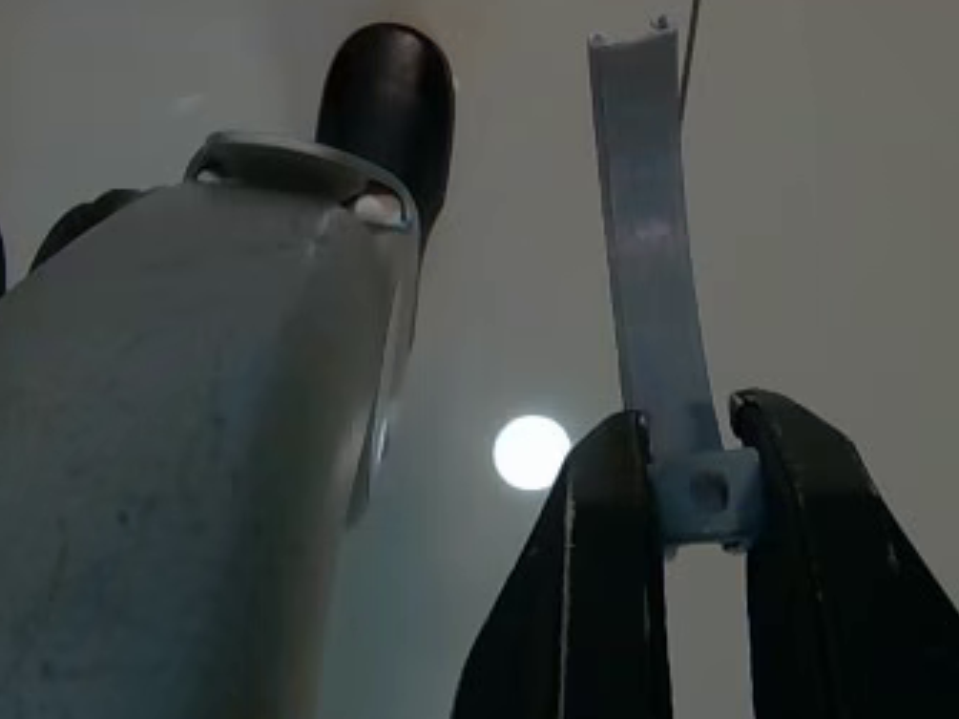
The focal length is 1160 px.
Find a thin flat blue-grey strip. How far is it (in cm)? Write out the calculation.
Pixel: (648, 222)
Endpoints: (617, 40), (710, 541)
Size in pixels = sqrt((710 - 617)^2 + (541 - 40)^2) = 510 px
Physical size: about 4.9 cm
Distance from the camera = focal length * physical size / size in pixels = 1160 * 4.9 / 510 = 11.1 cm
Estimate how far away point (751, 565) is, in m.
0.094
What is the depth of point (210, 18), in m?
0.601
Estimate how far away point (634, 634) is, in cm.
7.9
